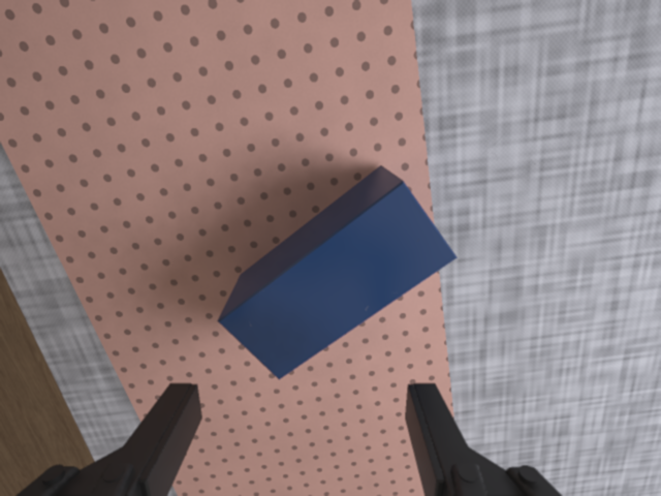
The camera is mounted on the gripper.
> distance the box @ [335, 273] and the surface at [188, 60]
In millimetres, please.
Going straight from the box @ [335, 273] to the surface at [188, 60] covers 119 millimeters.
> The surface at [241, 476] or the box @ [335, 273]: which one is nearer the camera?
Comparing the surface at [241, 476] with the box @ [335, 273], the nearer to the camera is the box @ [335, 273].
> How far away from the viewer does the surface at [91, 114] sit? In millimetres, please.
In camera coordinates, the surface at [91, 114] has a depth of 170 millimeters.
